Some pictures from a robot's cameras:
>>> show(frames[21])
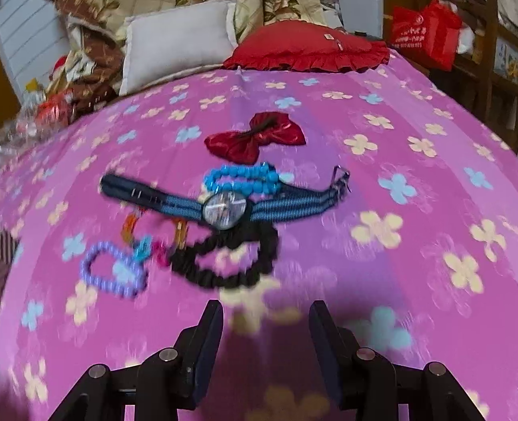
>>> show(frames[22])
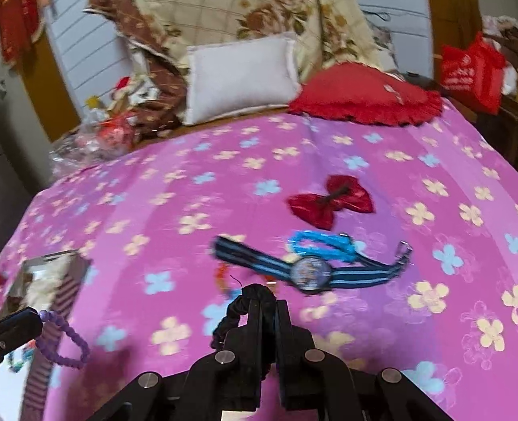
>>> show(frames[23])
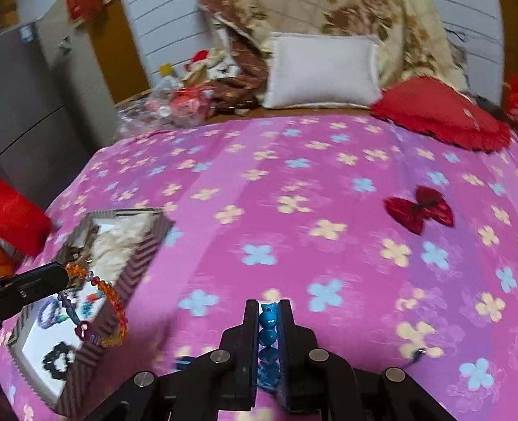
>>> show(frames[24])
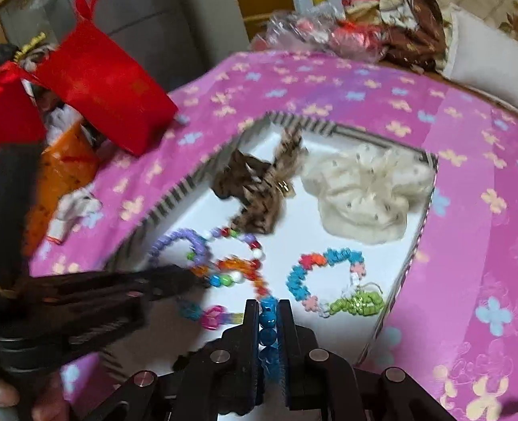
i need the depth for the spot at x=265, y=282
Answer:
Approximately 0.192 m
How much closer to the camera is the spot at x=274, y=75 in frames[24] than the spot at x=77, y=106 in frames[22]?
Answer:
0.444 m
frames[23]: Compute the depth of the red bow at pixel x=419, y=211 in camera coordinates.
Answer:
Approximately 0.275 m
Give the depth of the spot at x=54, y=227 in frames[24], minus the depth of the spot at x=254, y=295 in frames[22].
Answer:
0.189 m
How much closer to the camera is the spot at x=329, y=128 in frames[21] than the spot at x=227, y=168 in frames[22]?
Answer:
0.157 m
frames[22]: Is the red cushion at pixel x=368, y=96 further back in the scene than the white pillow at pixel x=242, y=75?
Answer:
No
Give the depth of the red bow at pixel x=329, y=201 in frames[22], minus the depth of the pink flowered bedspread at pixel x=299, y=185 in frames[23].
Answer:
-0.099 m
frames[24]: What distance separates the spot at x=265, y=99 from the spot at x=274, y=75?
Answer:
Approximately 0.148 m
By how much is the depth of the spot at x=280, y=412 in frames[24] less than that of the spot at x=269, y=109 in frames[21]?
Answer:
0.204 m
